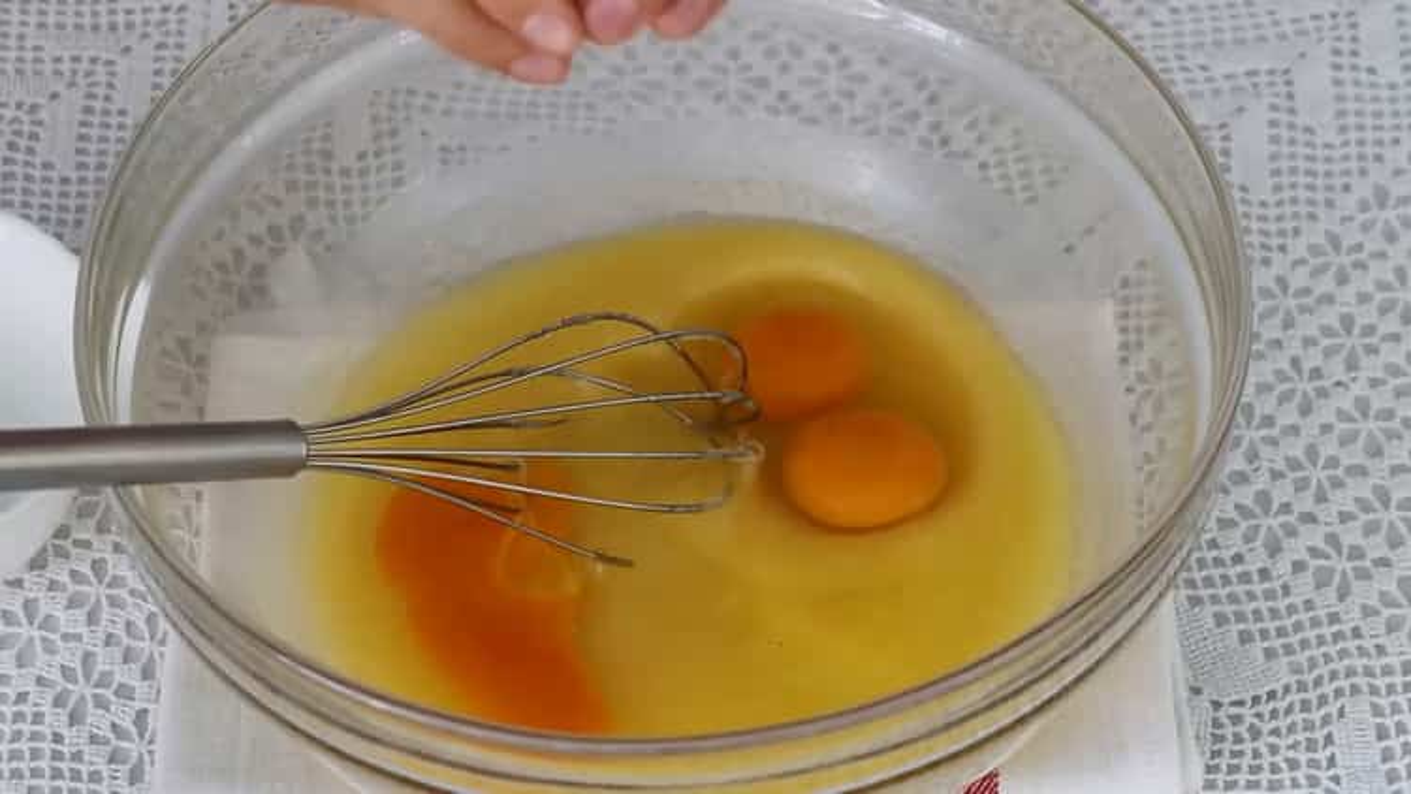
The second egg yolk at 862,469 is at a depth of 61.7 centimetres.
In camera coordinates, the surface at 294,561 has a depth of 60.7 centimetres.
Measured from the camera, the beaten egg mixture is 60.7 centimetres away.
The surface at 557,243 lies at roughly 67.8 centimetres from the camera.
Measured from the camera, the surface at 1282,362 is 66.4 centimetres away.
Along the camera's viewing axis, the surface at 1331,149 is 69.7 centimetres out.
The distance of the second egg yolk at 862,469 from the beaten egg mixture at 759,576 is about 3.6 centimetres.
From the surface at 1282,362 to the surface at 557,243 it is 18.5 centimetres.
